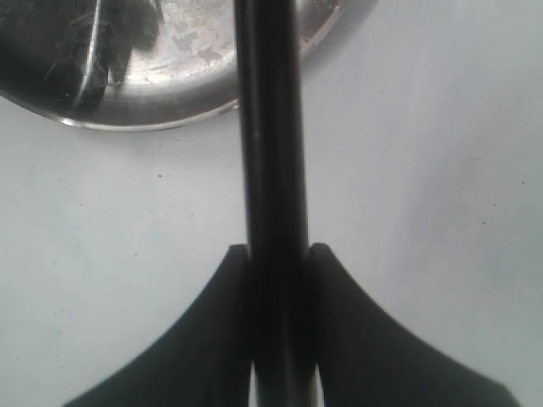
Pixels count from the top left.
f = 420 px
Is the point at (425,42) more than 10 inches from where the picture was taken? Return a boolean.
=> False
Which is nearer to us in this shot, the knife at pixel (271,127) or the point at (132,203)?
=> knife at pixel (271,127)
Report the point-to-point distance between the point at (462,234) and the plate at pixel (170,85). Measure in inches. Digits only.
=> 6.8
